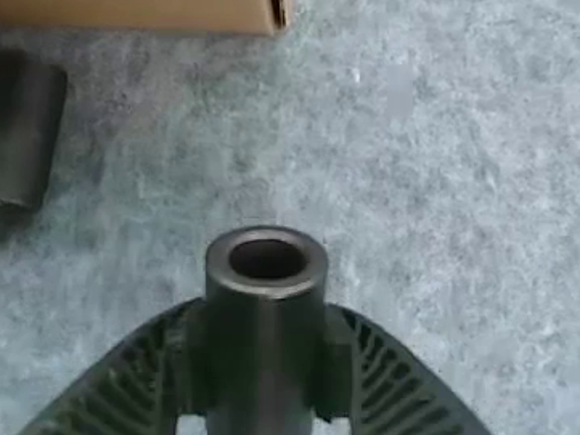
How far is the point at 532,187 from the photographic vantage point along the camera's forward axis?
0.169 metres

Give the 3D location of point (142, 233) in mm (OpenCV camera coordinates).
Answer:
(-35, 4, 176)

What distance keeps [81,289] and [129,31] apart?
6.5 centimetres

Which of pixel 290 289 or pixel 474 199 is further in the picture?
pixel 474 199

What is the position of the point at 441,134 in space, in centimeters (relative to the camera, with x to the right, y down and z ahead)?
(3.7, -2.0, 17.3)

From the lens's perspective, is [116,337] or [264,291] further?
[116,337]

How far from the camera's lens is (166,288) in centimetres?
17.3

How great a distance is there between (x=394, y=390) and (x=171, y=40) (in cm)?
11.5

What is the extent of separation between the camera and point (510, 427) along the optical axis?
16.0 centimetres

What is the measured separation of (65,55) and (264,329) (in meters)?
0.109

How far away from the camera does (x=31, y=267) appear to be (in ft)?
0.580

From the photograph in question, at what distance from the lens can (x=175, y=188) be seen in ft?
0.581

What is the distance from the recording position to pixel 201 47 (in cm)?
18.3

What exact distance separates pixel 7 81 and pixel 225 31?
2.05 inches

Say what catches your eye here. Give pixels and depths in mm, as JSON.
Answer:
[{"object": "sleeve", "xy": [264, 361], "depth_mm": 113}]

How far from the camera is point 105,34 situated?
18.6cm

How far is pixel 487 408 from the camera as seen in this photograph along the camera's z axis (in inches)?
6.35
